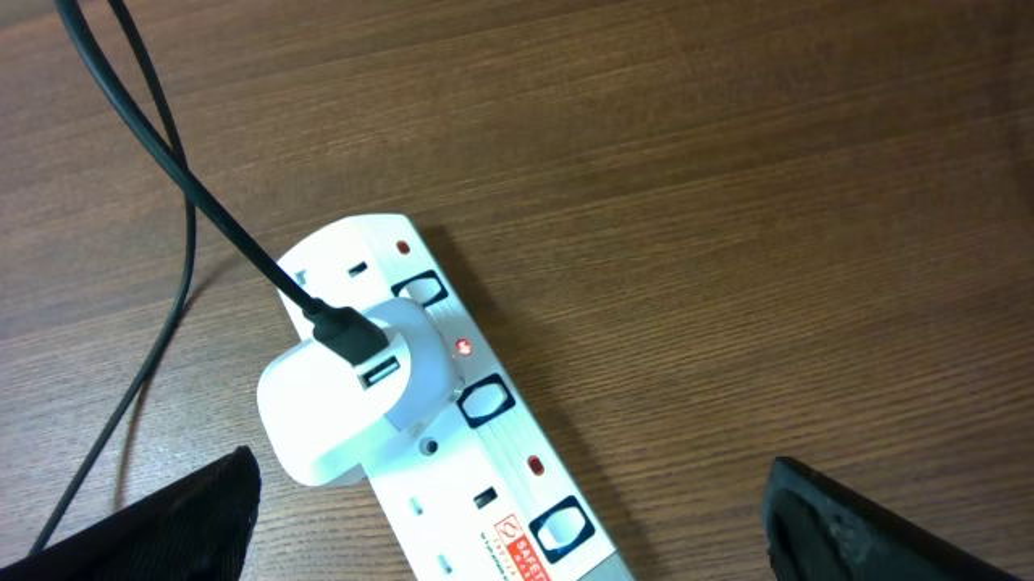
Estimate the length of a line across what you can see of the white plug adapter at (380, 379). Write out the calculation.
Physical size ≈ 6.7 cm
Edge pixels: (274, 446), (444, 340)
Size in pixels = √((444 − 274)² + (446 − 340)²) = 200 px
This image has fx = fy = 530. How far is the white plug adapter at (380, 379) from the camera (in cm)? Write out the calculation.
Depth = focal length × physical size / size in pixels = 530 × 6.7 / 200 = 17.8 cm
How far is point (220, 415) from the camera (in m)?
0.24
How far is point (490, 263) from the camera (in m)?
0.25
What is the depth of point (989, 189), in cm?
23.1
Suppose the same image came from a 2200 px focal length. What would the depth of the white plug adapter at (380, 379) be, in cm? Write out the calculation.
Depth = focal length × physical size / size in pixels = 2200 × 6.7 / 200 = 73.7 cm
